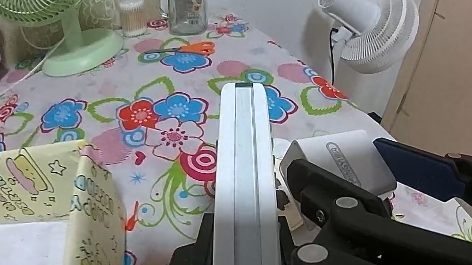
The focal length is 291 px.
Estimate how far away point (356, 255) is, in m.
0.068
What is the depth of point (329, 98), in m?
0.400
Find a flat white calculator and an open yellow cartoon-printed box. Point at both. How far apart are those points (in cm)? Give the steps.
Flat white calculator: pixel (248, 242), depth ≈ 8.5 cm
Open yellow cartoon-printed box: pixel (88, 190), depth ≈ 16.5 cm
Difference across the image ≈ 9.9 cm
Depth difference = 16.5 - 8.5 = 8.0 cm
Straight-line distance = √(difference across the image² + depth difference²) = √(9.9² + 8.0²) = 12.7 cm
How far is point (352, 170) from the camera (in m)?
0.125
